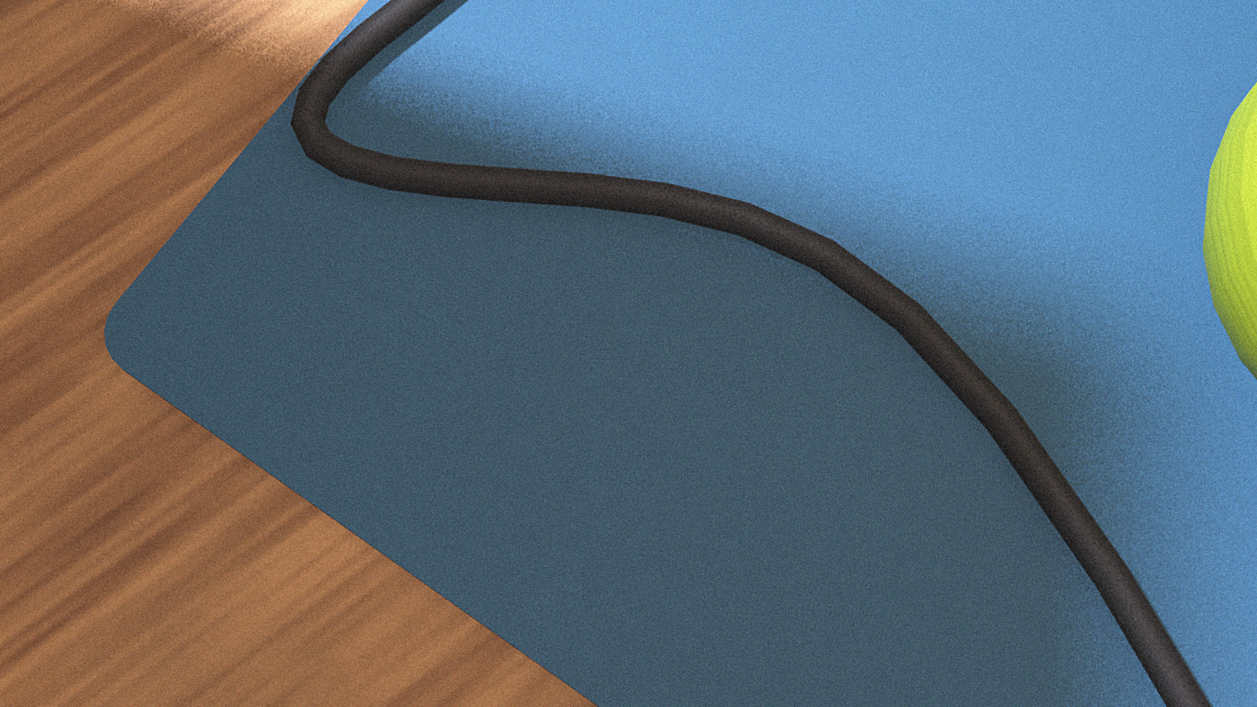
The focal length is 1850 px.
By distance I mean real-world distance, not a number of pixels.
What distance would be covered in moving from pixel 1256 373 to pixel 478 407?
0.13m

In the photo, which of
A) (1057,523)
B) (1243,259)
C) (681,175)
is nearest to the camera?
(1243,259)

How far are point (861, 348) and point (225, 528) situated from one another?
0.11 m

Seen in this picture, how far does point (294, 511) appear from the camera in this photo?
1.032 feet

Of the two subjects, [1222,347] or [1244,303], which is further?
[1222,347]

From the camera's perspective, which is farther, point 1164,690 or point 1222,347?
point 1222,347

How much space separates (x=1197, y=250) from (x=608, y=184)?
0.11m

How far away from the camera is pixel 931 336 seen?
0.32 metres

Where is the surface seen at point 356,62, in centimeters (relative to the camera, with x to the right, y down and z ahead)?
(-4.9, -5.3, 33.4)

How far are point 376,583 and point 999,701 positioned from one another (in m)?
0.10

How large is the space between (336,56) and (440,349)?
0.188 feet

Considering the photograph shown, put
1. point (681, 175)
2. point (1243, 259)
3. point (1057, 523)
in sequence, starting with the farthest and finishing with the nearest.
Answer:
point (681, 175)
point (1057, 523)
point (1243, 259)

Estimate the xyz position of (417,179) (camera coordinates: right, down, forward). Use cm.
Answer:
(-3.7, -3.1, 32.6)

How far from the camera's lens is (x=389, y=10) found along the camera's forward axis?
0.34m

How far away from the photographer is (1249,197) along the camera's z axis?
0.28 metres

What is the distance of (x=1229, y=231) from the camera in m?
0.29

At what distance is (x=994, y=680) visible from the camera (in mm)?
306

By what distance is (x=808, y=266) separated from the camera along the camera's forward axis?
325 mm

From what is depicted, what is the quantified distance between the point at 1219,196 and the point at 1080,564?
6.6cm

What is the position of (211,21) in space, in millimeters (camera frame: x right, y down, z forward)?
(-77, -62, 343)

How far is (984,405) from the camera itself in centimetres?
31.4

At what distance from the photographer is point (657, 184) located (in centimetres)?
32.7

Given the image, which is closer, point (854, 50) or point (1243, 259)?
point (1243, 259)
